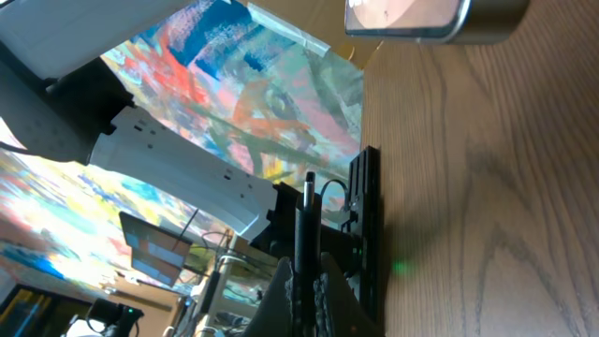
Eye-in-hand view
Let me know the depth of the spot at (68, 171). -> 167.2 cm.
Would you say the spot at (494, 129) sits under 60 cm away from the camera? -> Yes.
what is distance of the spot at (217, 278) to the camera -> 145.3 cm.
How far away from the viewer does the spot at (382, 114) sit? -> 58.4 cm.
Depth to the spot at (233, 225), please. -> 35.6 cm.
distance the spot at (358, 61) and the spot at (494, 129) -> 54.5 cm.
